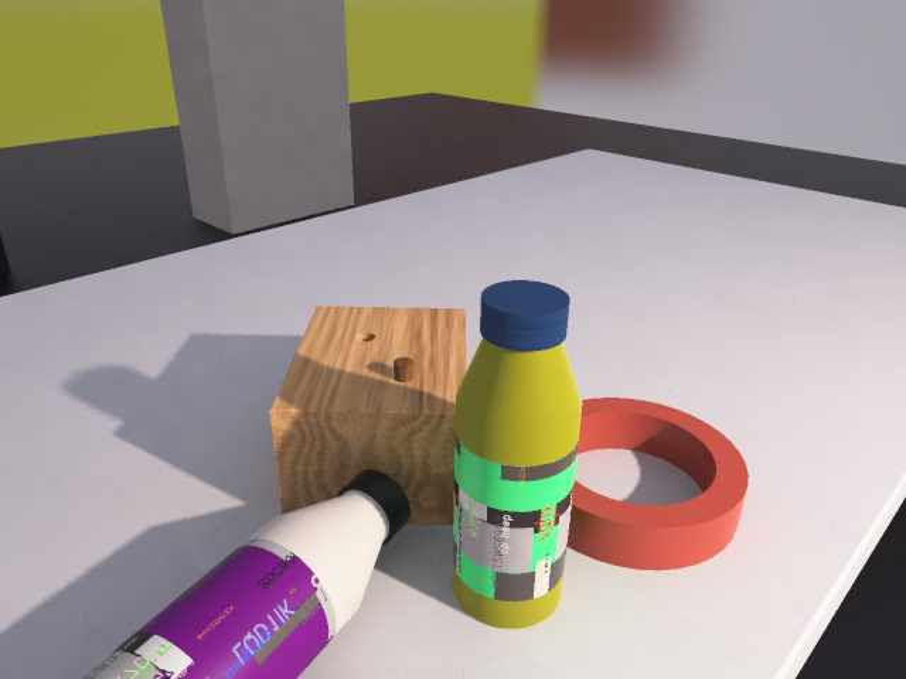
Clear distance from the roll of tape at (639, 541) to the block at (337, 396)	30 millimeters
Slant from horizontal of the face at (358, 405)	2°
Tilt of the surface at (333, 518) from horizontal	24°
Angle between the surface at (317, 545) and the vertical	64°
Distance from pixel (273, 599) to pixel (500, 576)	84 millimeters
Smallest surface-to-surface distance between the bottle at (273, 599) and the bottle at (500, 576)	22 millimeters
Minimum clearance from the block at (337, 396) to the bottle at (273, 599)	5 millimeters
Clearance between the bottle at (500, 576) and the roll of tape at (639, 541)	14 millimeters
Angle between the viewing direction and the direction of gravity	63°
